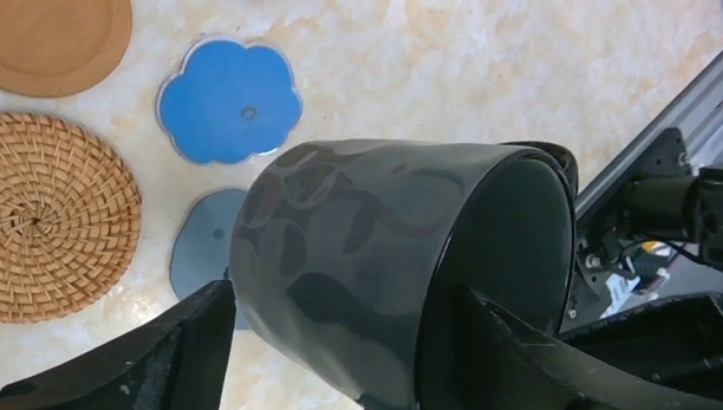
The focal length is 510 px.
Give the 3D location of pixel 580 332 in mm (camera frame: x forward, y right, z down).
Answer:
(170, 73, 43)

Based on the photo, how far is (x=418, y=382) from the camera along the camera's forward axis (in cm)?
12.0

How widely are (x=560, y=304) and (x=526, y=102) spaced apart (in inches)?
11.79

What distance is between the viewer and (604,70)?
49.5 cm

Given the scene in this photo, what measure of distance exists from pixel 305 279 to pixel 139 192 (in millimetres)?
179

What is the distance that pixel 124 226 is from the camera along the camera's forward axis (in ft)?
0.91

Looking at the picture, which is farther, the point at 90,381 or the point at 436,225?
the point at 436,225

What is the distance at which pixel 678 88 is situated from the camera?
1.847 ft

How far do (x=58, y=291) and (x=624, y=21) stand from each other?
0.53m

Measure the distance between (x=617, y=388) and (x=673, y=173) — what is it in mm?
557

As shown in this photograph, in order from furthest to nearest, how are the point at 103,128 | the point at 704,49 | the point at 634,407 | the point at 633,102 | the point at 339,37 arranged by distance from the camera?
the point at 704,49
the point at 633,102
the point at 339,37
the point at 103,128
the point at 634,407

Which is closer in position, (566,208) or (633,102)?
(566,208)

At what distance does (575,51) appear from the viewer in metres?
0.47

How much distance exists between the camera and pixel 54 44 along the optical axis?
25.3 centimetres

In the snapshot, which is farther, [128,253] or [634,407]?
[128,253]

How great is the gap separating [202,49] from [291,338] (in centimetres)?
20.5

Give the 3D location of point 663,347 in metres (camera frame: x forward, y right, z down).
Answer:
(0.159, 0.093, 0.044)

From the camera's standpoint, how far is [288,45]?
32.6cm

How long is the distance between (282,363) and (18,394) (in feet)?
0.93

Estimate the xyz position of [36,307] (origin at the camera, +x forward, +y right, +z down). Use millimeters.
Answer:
(255, -170, 54)

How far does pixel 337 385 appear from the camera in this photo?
0.15 m

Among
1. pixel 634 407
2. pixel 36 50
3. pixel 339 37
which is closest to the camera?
pixel 634 407

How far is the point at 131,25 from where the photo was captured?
0.27m
